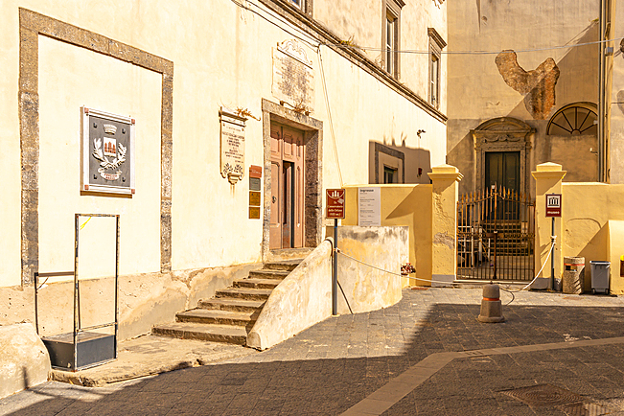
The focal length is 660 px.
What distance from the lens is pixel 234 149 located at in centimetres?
1049

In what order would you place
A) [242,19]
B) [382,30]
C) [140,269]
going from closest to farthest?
1. [140,269]
2. [242,19]
3. [382,30]

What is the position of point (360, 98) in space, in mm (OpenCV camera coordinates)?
(1188, -2666, 15802)

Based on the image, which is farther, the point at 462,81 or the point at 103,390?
the point at 462,81

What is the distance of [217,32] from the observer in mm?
10102

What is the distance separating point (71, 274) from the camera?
753cm

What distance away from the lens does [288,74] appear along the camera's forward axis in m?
12.2

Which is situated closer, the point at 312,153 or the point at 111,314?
the point at 111,314

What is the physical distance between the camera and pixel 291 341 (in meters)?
8.72

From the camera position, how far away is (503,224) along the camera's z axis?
786 inches

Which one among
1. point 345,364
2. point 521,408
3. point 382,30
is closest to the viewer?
point 521,408

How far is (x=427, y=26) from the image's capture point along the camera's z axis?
21614mm

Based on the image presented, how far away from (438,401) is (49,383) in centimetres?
366

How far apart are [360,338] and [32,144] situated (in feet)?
15.1

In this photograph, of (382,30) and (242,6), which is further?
(382,30)

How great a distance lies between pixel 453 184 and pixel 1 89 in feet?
33.0

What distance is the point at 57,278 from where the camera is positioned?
290 inches

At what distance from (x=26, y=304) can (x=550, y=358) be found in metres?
5.69

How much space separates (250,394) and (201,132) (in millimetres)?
4698

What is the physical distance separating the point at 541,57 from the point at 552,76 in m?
0.84

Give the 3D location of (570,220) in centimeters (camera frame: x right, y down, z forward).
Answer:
(578, 30, 1429)

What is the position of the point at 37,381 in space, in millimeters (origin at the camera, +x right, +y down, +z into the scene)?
(-2556, 1621, 6593)

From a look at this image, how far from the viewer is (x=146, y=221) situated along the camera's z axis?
8.78 metres
